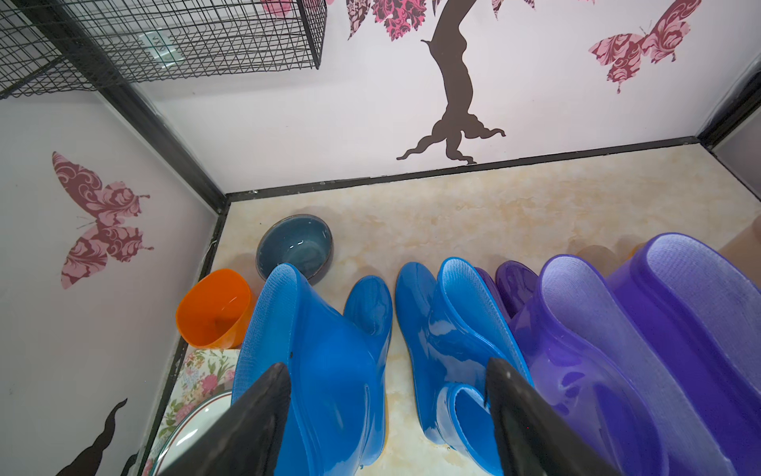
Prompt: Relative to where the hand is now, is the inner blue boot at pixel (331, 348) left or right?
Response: left

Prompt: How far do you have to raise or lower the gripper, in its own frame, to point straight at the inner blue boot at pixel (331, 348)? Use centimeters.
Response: down 12.1

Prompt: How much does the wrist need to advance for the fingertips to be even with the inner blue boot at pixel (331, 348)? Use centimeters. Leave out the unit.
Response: 11.5

